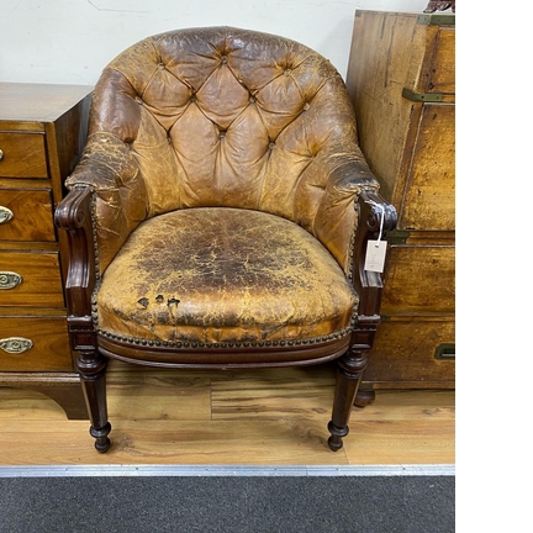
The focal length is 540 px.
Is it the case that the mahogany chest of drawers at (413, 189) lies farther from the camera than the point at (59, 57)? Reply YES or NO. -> NO
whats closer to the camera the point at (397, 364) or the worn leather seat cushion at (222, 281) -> worn leather seat cushion at (222, 281)
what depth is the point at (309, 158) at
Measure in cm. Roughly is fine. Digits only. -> 143
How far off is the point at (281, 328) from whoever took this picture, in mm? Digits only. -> 1091
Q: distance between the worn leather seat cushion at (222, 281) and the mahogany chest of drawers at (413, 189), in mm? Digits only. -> 490
